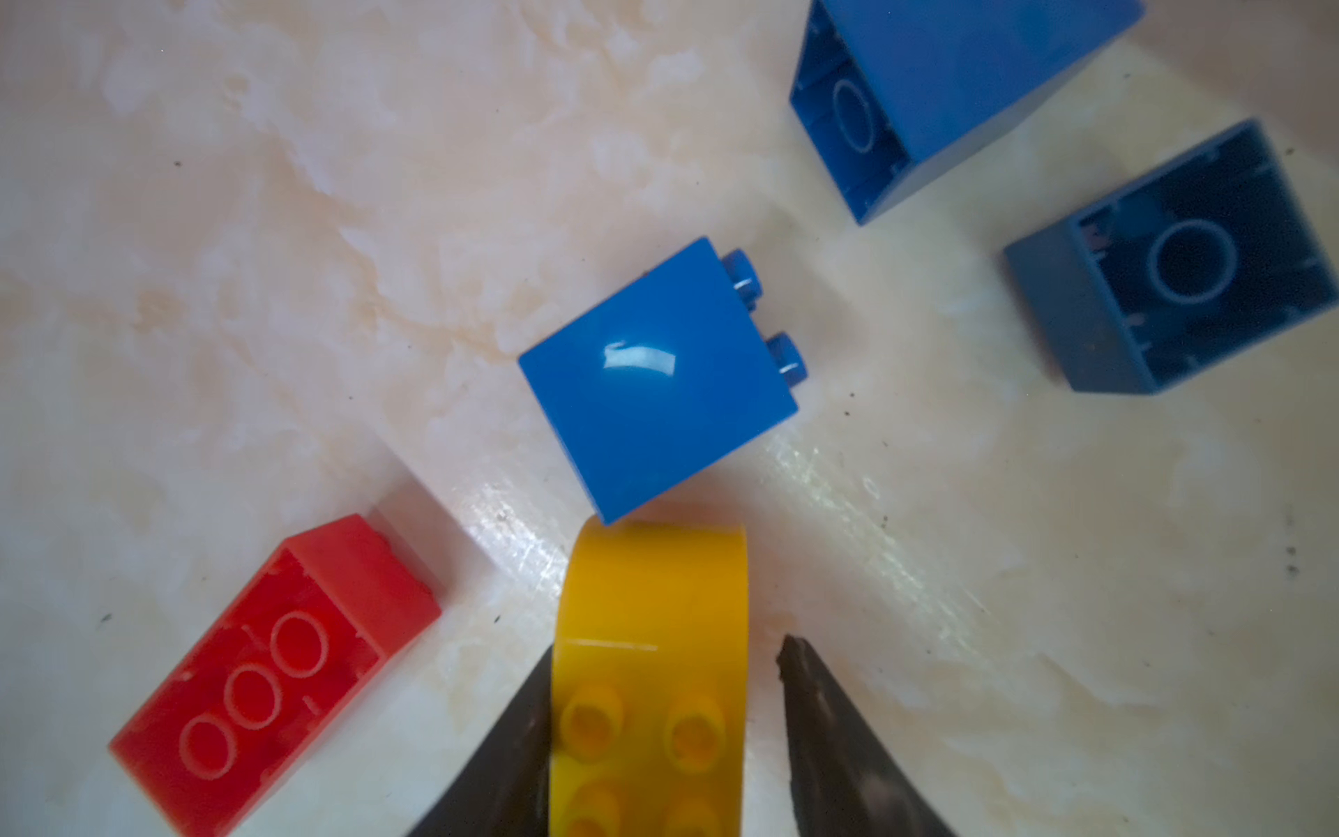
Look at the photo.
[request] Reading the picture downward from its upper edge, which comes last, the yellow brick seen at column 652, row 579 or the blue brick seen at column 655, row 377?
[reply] the yellow brick
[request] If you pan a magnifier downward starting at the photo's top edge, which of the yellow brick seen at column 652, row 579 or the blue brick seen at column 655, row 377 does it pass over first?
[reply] the blue brick
